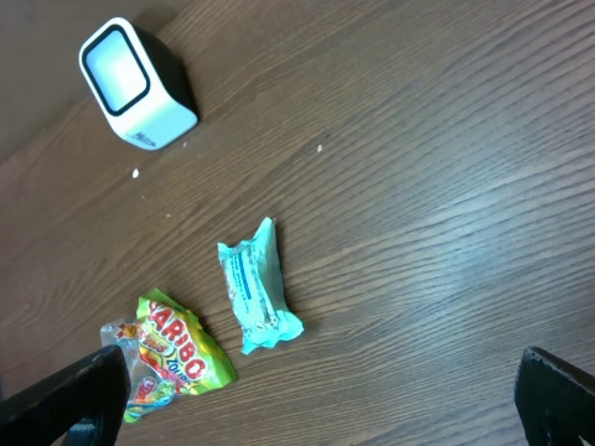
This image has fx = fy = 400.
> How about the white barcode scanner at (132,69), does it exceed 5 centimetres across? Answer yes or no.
yes
